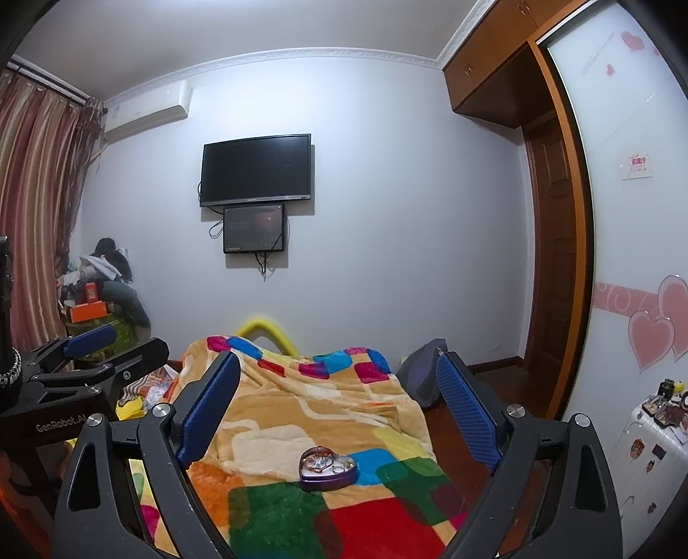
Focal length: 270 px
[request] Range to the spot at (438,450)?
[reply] 1.08 m
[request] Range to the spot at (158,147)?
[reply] 1.47 m
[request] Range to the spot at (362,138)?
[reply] 1.56 m
